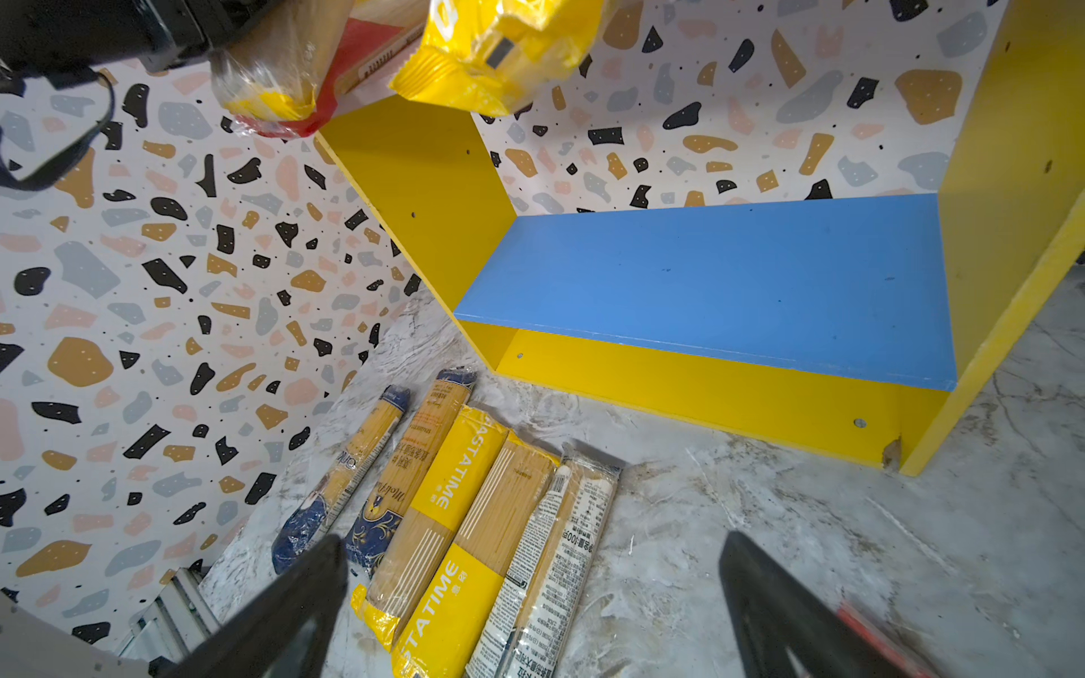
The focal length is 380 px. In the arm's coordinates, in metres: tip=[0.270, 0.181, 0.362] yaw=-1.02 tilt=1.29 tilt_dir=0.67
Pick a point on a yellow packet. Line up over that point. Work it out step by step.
Yellow packet: pixel (495, 48)
Spot straight below the gripper: below the picture
Offset right in the picture ≈ 0.019 m
Offset up in the picture ≈ 0.117 m
Picture right, in the arm's axes = (cos(yaw), sin(yaw)) = (cos(-1.02), sin(-1.02)) = (0.523, -0.852)
Picture up, in the arm's axes = (-sin(yaw), cos(yaw)) = (0.852, 0.523)
Move = offset right × picture right + offset up × picture up = 0.019 × (0.523, -0.852) + 0.117 × (0.852, 0.523) = (0.110, 0.045) m
Target = tip + move = (0.270, 0.181) + (0.110, 0.045) = (0.380, 0.226) m
Distance to move = √(0.110² + 0.045²) = 0.119 m
Lined up before moving (within 0.02 m)? 0.119 ≥ 0.02, so no
